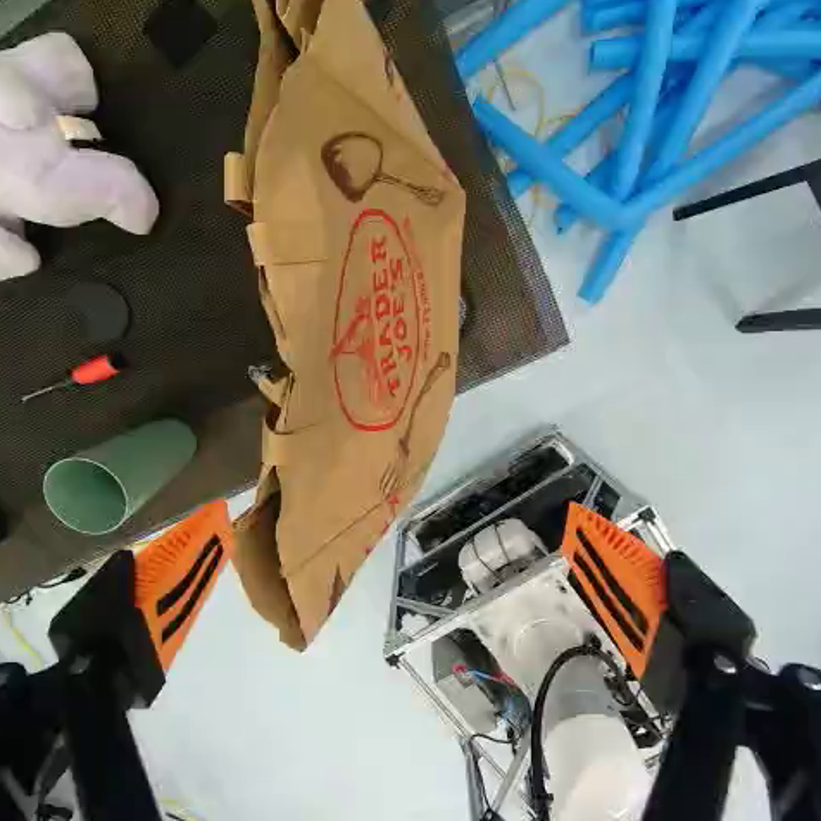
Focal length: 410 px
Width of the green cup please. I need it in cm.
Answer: 8.4 cm
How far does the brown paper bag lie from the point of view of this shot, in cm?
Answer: 27.1 cm
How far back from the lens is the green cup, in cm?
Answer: 47.7 cm
